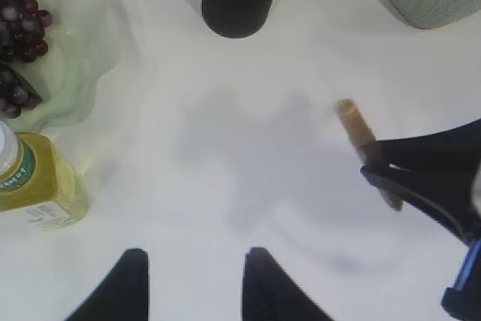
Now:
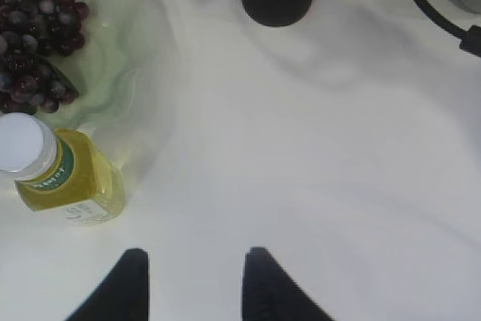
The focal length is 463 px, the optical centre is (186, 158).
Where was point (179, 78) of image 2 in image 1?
[142, 85]
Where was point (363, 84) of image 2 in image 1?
[316, 92]
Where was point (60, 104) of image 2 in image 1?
[23, 109]
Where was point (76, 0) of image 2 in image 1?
[40, 8]
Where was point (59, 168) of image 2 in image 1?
[21, 169]
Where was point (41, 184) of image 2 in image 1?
[2, 184]
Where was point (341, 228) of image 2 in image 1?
[297, 229]
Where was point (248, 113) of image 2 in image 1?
[208, 119]
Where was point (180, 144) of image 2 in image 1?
[143, 149]
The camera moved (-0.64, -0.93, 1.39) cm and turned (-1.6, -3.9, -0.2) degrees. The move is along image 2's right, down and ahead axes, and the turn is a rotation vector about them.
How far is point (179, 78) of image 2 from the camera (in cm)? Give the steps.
Match in image 1: (142, 85)
Lens distortion: small
With the camera's turn undone = (142, 85) rotated by (1.6, 3.9, 0.2) degrees = (174, 72)
Parallax in y = 72 − 78 = -6 px, too small to triangulate
Depth ≈ 50.9 cm
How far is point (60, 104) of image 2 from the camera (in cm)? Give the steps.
Match in image 1: (23, 109)
Lens distortion: small
With the camera's turn undone = (23, 109) rotated by (1.6, 3.9, 0.2) degrees = (57, 97)
Parallax in y = 97 − 104 = -7 px, too small to triangulate
Depth ≈ 48.1 cm
